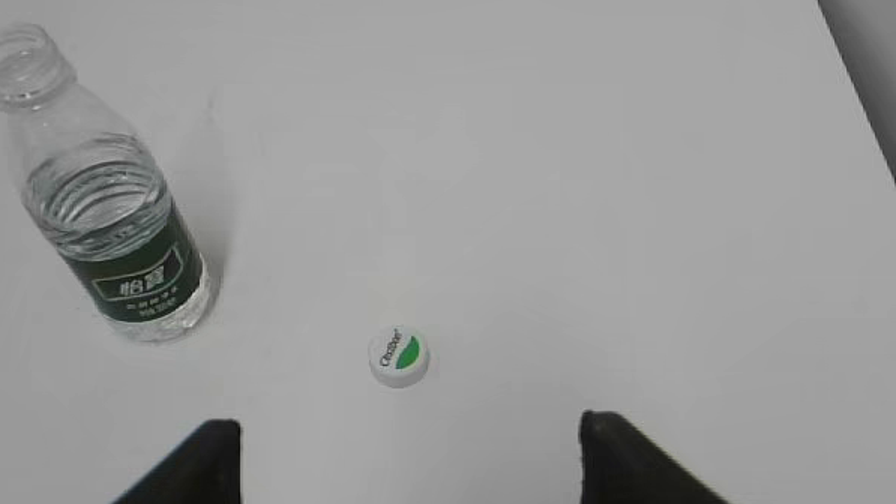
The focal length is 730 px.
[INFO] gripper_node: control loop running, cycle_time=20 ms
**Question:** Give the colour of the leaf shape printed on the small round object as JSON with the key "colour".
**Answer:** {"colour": "green"}

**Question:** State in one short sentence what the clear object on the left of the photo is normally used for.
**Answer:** It is normally used for holding drinking water.

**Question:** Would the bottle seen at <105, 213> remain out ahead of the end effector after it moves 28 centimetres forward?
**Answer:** no

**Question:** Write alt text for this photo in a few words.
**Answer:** Open water bottle and loose cap on white table

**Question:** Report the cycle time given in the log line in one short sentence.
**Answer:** The logged cycle time is 20 ms.

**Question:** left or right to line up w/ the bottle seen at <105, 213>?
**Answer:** left

